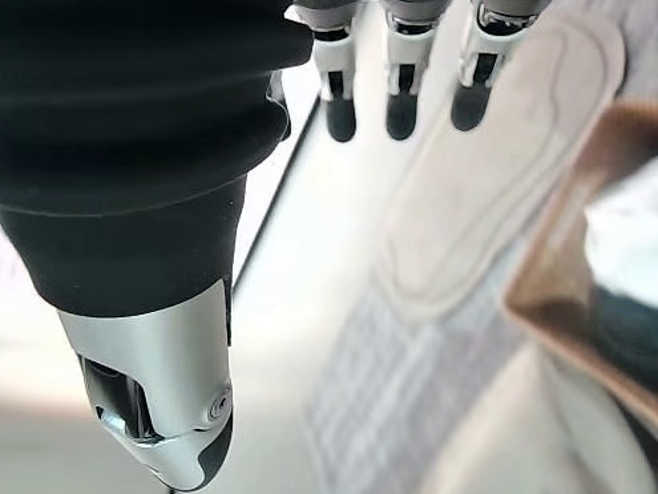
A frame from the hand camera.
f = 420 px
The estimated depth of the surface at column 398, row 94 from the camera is 0.16 m.
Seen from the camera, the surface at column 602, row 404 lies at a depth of 0.41 m.
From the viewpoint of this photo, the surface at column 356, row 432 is 1.06 m away.
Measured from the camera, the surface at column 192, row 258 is 0.06 m away.
